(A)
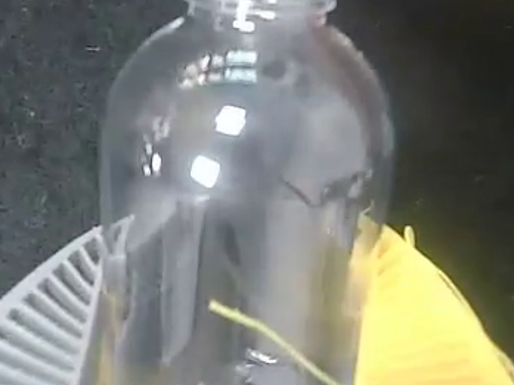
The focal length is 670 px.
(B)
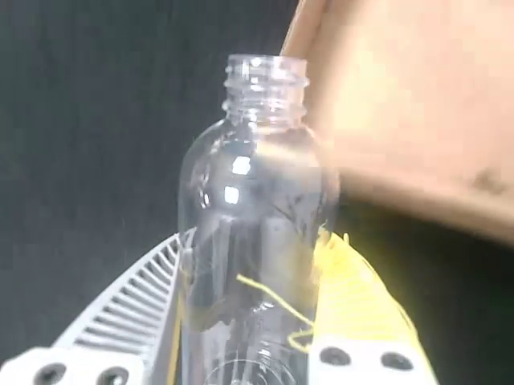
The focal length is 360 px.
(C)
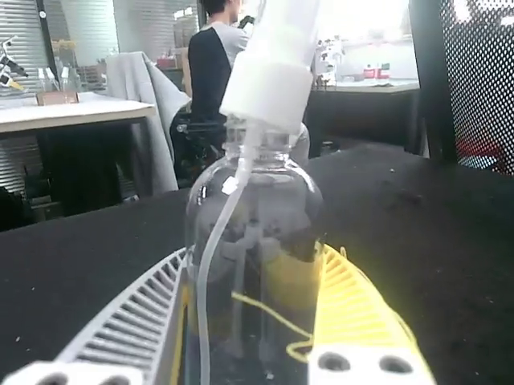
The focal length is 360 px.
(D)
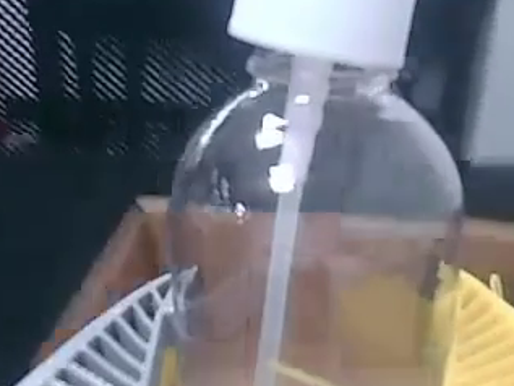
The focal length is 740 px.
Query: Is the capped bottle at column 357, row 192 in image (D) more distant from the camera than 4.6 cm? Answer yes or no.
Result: Yes.
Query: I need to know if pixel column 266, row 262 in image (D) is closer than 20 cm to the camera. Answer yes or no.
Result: Yes.
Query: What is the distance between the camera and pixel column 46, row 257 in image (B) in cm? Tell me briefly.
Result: Around 23.8 cm.
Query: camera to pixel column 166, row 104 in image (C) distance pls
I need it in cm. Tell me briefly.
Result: Roughly 148.9 cm from the viewpoint.
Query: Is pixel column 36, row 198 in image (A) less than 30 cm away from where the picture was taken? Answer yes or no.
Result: Yes.
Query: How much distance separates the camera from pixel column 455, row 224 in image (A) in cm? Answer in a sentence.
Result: I'd estimate 15.8 cm.
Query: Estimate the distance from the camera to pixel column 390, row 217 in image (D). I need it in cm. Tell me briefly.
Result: Somewhere near 9.1 cm.
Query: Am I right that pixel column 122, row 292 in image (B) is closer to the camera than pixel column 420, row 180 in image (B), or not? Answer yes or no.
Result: Yes.
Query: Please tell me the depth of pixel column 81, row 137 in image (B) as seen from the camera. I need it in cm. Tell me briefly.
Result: 24.8 cm from the camera.
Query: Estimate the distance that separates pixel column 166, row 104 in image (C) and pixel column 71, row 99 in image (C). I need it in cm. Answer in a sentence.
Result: That's roughly 35.9 cm.
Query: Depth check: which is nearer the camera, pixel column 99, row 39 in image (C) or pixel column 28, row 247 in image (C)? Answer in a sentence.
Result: Pixel column 28, row 247 in image (C) is nearer the lens.
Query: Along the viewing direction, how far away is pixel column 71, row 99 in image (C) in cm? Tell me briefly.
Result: About 141.8 cm from the camera.
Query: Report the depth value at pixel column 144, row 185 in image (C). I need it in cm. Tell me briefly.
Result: 148.5 cm.
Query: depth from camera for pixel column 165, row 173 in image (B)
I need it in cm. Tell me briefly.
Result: Around 23.2 cm.
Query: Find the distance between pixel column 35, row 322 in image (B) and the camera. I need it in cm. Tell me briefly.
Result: Roughly 23.0 cm.
